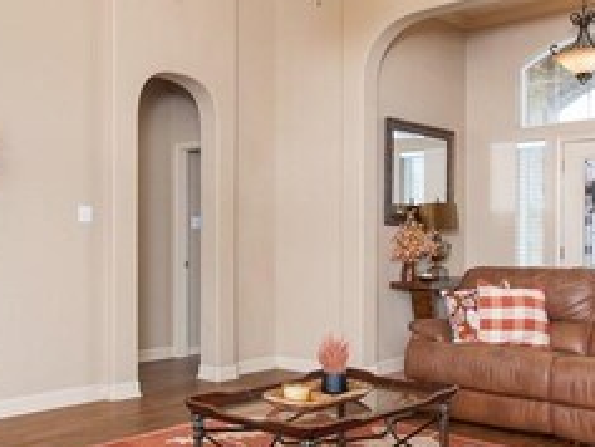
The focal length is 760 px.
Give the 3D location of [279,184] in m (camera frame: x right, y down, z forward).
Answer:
(-0.17, -0.35, 6.53)

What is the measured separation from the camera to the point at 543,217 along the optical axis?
750 centimetres

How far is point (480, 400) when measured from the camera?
185 inches

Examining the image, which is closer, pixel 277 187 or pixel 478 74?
pixel 277 187

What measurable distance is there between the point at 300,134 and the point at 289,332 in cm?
167

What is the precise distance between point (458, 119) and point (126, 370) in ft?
14.0

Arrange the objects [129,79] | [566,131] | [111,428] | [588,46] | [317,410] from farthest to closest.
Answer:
[566,131] > [588,46] > [129,79] > [111,428] > [317,410]

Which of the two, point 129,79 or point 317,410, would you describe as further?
point 129,79

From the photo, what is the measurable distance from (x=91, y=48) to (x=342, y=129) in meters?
2.12

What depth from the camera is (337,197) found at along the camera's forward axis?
20.2ft

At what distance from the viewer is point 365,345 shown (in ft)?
20.1

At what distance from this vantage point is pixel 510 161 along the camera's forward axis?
7.64 metres

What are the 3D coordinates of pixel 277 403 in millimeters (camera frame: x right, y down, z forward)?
(-97, 726, 3162)

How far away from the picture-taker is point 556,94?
292 inches

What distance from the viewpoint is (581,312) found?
502 centimetres

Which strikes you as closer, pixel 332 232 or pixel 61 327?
pixel 61 327

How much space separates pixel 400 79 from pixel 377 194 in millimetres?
1250

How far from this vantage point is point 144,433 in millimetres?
4323

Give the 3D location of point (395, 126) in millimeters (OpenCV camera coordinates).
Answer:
(818, -853, 6659)

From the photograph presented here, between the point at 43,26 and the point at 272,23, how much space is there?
2333mm

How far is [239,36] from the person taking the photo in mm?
6156

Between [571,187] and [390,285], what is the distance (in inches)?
81.7

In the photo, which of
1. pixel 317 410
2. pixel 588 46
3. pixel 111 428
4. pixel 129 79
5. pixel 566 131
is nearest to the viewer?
pixel 317 410
